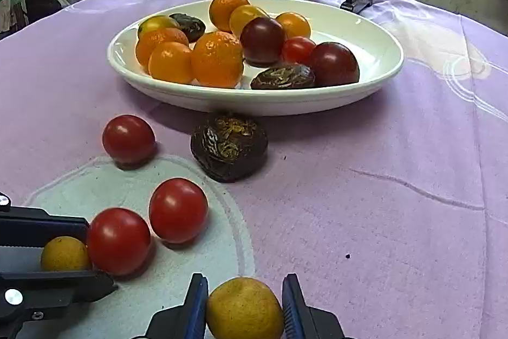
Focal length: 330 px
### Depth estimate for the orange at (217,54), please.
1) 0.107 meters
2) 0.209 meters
2

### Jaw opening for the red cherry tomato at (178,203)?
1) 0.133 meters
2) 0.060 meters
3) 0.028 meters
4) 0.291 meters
3

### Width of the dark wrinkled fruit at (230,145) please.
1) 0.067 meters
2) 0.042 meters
2

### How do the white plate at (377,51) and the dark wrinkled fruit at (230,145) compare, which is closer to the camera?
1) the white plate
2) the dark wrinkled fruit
2

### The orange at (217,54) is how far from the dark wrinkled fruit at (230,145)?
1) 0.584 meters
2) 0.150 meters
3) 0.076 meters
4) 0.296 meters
3

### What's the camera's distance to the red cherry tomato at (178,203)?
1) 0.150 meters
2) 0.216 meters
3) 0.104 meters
1

